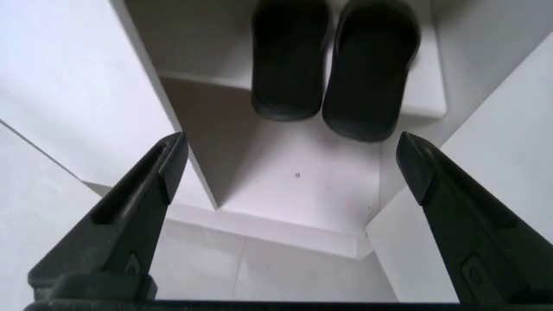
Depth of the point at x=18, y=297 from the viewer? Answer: 45.4 cm
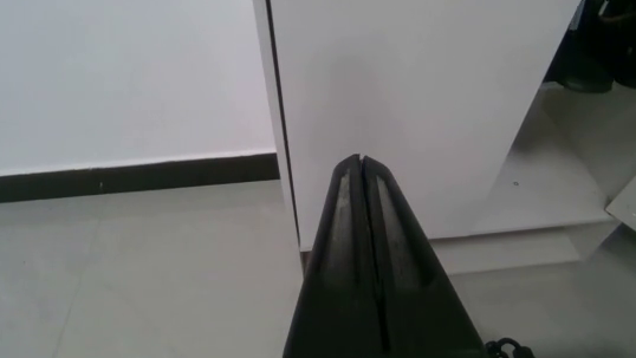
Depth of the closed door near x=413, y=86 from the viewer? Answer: 29.1 cm
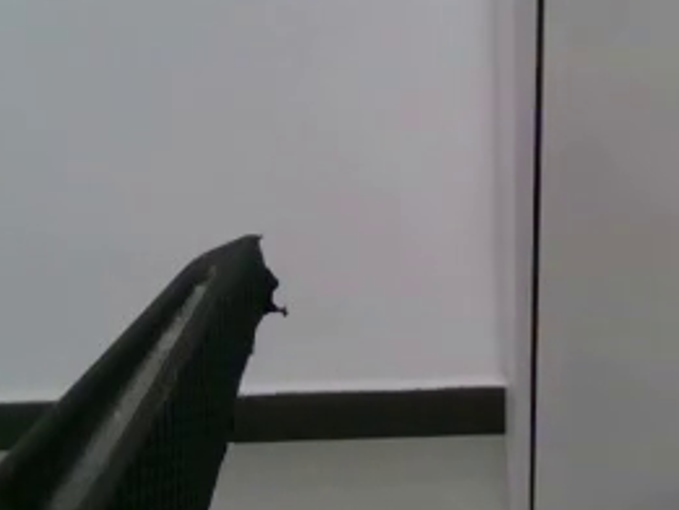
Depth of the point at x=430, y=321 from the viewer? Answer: 68.3 cm
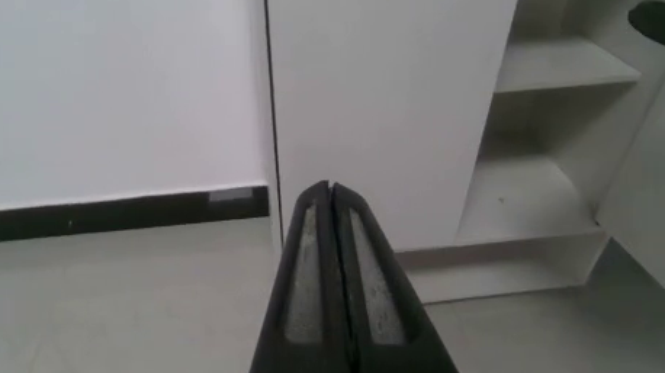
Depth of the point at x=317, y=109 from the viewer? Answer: 43.7 cm
